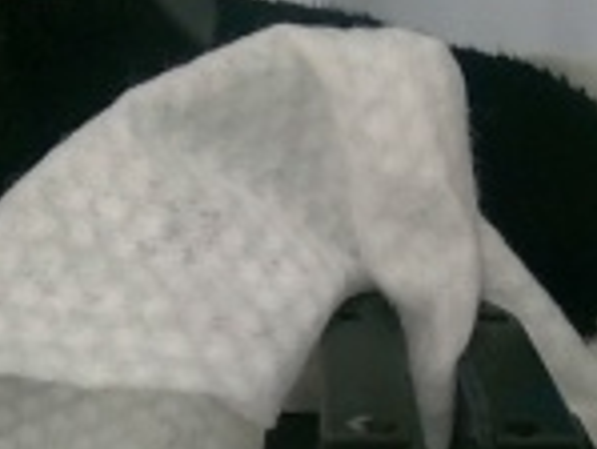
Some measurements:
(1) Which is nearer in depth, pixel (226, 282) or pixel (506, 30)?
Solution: Pixel (226, 282)
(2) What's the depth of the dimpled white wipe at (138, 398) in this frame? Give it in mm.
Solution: 101 millimetres
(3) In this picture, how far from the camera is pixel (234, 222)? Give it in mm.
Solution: 106 millimetres
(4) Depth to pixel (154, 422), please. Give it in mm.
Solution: 102 millimetres
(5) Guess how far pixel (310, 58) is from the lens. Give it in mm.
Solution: 102 millimetres
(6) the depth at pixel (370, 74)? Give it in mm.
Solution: 101 millimetres
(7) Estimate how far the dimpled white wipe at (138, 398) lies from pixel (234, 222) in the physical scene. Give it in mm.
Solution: 24 millimetres
